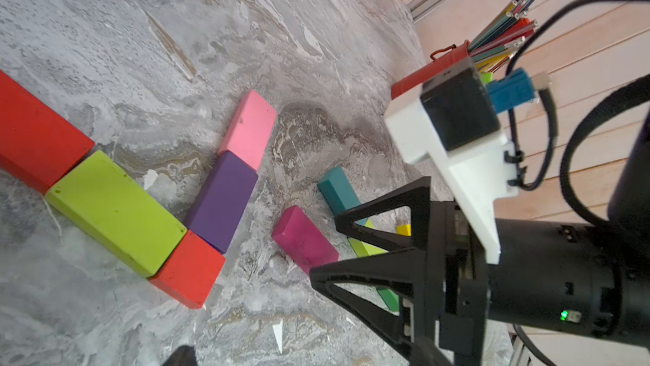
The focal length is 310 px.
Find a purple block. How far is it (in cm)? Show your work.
Location: (217, 210)
Endpoints: (203, 238), (245, 163)
Span in pixels = √((245 - 203)² + (238 - 163)²) = 86 px
Physical span ≈ 5.7 cm
Depth = focal length × physical span / span in pixels = 310 × 5.7 / 86 = 20.5 cm
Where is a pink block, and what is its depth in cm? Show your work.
Location: (250, 129)
Endpoints: (232, 120), (269, 136)
Span in pixels = √((269 - 232)² + (136 - 120)²) = 40 px
Physical span ≈ 3.1 cm
Depth = focal length × physical span / span in pixels = 310 × 3.1 / 40 = 24.0 cm
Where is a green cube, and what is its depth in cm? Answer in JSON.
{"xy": [95, 195], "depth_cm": 14.8}
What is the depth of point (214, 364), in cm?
18.0
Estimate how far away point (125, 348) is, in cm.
15.2
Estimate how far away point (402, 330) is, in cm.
17.9
